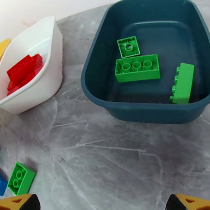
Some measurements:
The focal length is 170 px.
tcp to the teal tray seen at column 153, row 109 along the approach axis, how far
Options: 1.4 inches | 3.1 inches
3.1 inches
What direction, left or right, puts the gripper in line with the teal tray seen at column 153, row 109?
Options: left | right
right
